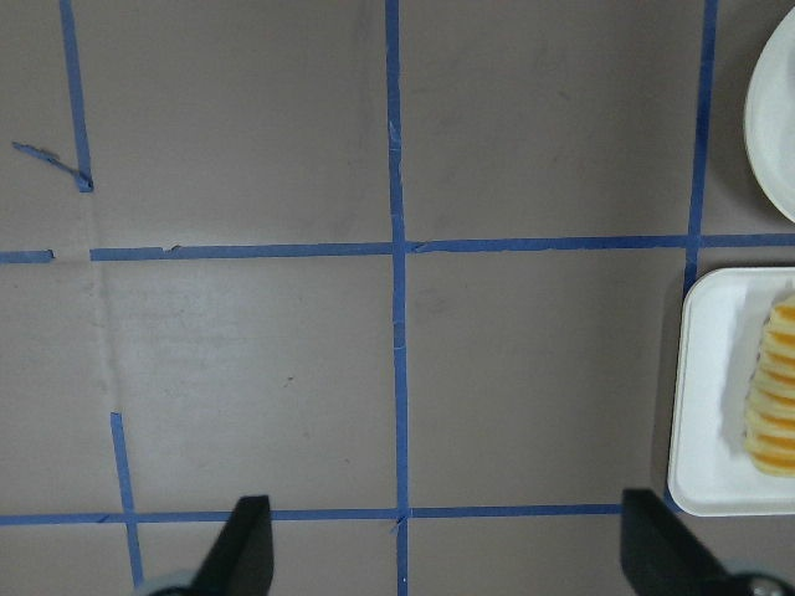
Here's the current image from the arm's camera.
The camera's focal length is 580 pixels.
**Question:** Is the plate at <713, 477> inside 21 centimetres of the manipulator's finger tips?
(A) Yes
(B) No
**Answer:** B

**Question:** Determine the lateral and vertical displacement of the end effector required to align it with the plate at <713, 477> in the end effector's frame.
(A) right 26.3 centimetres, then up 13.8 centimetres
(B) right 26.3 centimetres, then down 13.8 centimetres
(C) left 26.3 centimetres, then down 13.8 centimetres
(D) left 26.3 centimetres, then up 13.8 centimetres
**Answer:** B

